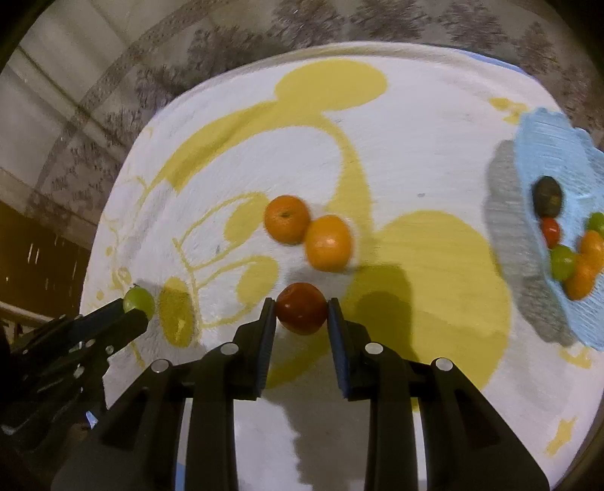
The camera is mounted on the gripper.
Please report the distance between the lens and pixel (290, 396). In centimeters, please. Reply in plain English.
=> The camera sees pixel (290, 396) at a depth of 16.1 cm.
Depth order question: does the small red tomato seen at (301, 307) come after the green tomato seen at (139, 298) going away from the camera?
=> nope
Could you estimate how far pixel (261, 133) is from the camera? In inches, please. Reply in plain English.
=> The camera is separated from pixel (261, 133) by 9.7 in.
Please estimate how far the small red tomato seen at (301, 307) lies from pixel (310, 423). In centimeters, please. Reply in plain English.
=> The estimated distance from pixel (310, 423) to the small red tomato seen at (301, 307) is 11.5 cm.
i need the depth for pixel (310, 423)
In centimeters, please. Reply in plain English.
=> The z-distance from the camera to pixel (310, 423) is 14.8 cm.
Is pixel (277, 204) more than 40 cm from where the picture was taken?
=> nope
